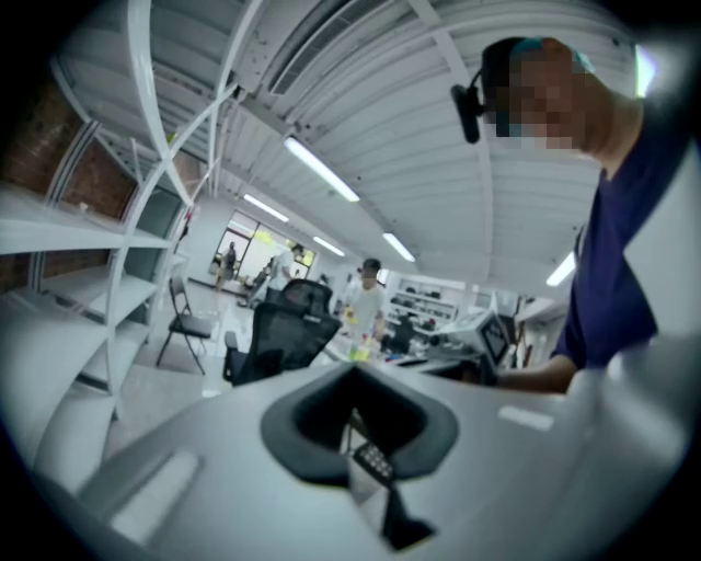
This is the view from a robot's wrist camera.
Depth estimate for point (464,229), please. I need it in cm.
236 centimetres
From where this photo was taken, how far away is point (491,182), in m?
1.20 metres
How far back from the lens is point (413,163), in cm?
162 centimetres
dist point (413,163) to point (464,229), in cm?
146 centimetres
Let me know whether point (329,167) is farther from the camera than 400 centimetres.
no
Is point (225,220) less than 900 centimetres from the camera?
yes
